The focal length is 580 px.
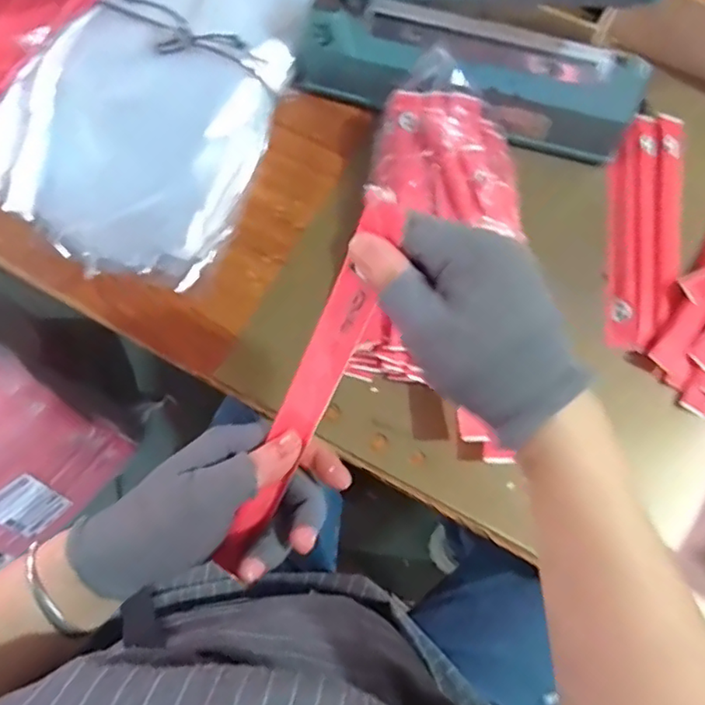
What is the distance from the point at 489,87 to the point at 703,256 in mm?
241

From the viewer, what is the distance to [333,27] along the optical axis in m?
0.51

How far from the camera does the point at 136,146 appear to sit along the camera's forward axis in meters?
0.53

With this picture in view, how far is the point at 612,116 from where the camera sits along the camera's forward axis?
1.630ft

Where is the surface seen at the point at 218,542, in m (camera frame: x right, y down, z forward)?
(-0.077, 0.109, 0.338)

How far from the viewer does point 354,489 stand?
0.99 metres

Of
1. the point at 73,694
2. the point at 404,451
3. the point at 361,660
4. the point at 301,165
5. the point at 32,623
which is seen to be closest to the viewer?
the point at 73,694

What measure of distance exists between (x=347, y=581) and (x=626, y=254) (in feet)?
1.24

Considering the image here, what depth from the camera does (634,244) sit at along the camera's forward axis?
52.3 centimetres

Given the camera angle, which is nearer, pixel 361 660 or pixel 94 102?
pixel 361 660

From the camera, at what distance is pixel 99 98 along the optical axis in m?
0.53

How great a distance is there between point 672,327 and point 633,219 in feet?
0.35

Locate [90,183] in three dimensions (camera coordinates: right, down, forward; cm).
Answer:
(-23.5, -15.1, 53.1)

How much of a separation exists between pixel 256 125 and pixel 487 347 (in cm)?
39.3

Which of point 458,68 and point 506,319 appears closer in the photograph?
point 506,319

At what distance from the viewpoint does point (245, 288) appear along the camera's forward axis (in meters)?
0.54

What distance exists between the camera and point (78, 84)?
1.759ft

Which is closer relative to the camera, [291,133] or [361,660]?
[361,660]

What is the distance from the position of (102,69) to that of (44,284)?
20.1 cm

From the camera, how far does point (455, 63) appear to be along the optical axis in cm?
50.0

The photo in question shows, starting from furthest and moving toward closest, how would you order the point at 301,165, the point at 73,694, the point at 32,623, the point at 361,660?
1. the point at 301,165
2. the point at 361,660
3. the point at 32,623
4. the point at 73,694

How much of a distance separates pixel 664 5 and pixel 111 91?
513 mm

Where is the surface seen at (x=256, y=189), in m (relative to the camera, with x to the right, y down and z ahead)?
(-0.090, -0.152, 0.548)
